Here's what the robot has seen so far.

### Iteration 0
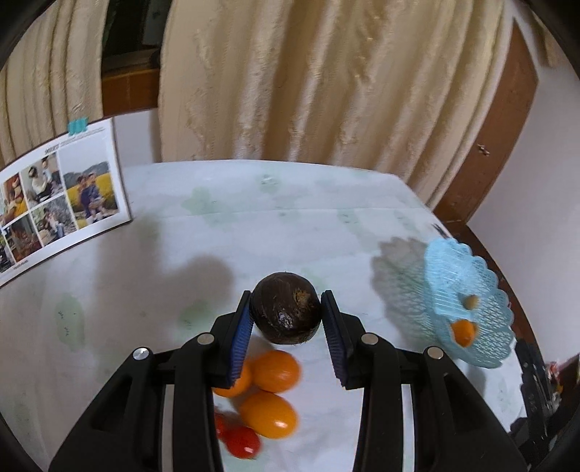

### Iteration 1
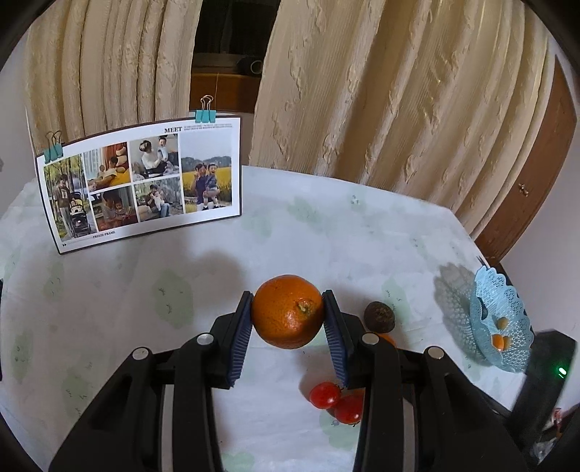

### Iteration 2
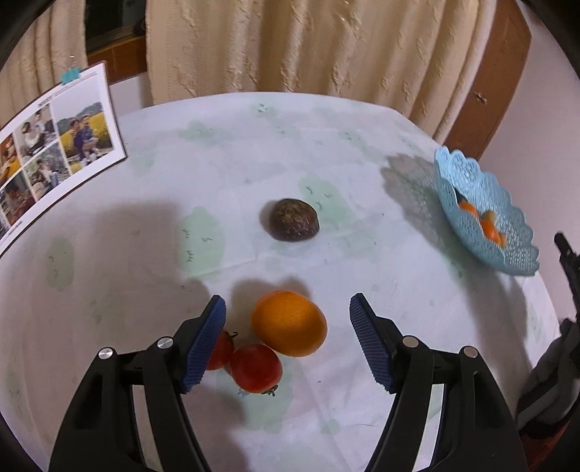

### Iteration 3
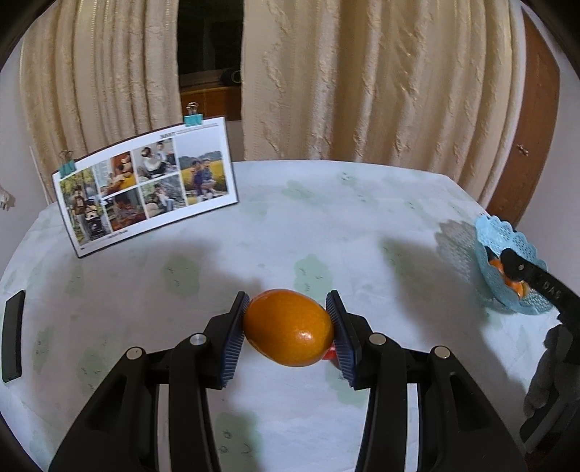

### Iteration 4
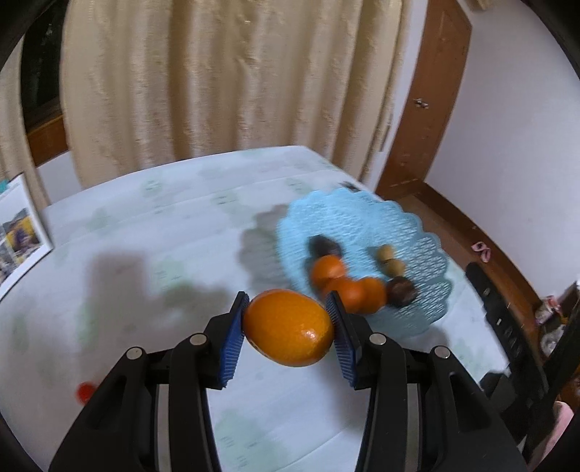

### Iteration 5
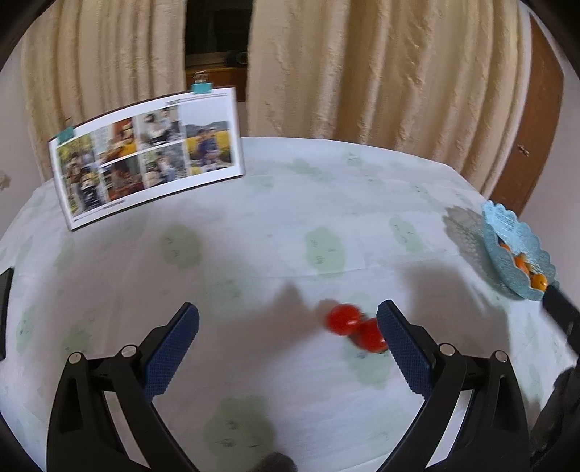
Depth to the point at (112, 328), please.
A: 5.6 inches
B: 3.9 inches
A: 5.6 inches
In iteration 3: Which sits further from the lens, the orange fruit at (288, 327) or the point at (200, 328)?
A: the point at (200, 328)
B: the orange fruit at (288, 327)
A: the point at (200, 328)
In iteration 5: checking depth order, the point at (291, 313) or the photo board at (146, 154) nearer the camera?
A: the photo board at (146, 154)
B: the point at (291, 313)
B: the point at (291, 313)
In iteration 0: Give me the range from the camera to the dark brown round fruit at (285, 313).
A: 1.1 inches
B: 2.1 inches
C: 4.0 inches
C: 4.0 inches
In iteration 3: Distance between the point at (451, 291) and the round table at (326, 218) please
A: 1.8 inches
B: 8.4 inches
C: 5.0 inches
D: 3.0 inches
B: 8.4 inches
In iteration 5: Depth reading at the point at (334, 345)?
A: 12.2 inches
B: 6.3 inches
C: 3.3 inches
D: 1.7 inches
B: 6.3 inches
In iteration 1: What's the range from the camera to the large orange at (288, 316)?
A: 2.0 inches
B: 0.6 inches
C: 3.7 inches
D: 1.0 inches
C: 3.7 inches
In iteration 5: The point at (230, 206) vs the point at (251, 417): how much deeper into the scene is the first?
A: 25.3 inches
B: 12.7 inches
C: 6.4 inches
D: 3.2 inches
C: 6.4 inches
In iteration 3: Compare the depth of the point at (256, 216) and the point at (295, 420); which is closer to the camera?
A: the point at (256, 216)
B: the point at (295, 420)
B: the point at (295, 420)
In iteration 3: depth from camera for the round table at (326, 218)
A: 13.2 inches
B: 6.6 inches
A: 13.2 inches
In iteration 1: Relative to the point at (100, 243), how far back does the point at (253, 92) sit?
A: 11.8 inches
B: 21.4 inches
A: 11.8 inches
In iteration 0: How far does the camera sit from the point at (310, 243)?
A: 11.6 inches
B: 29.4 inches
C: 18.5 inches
A: 11.6 inches
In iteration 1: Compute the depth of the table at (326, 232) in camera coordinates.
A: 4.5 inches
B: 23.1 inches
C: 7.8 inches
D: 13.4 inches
D: 13.4 inches
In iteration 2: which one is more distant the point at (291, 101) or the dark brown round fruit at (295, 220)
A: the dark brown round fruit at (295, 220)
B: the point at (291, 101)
B: the point at (291, 101)
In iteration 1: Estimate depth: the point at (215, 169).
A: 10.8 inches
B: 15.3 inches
A: 10.8 inches
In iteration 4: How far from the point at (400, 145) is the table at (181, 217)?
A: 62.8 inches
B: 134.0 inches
A: 62.8 inches
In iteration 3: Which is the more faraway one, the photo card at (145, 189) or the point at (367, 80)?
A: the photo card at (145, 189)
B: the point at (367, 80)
B: the point at (367, 80)
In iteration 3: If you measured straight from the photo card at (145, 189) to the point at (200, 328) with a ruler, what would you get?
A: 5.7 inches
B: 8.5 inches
B: 8.5 inches
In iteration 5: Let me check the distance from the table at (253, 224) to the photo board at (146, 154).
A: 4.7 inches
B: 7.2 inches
B: 7.2 inches
